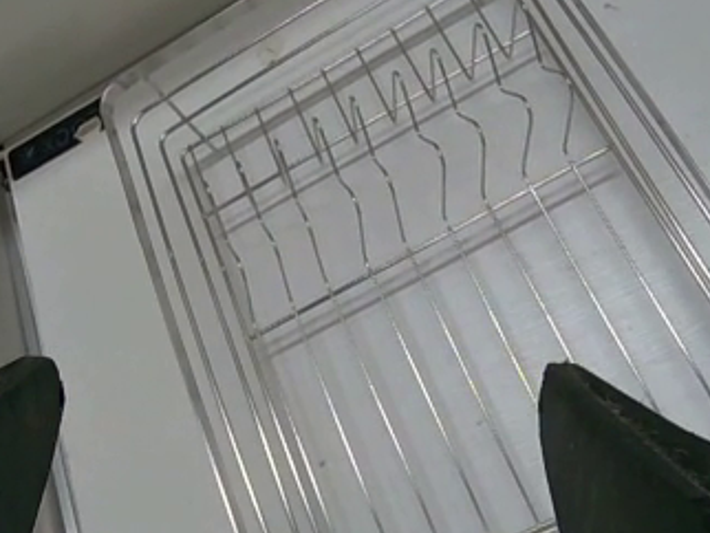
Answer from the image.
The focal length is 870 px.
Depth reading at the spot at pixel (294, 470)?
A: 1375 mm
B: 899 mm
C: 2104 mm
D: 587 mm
D: 587 mm
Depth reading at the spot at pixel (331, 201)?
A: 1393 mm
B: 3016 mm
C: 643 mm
C: 643 mm
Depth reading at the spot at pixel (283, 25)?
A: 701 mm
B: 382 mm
A: 701 mm
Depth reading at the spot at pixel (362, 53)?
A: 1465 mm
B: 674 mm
B: 674 mm
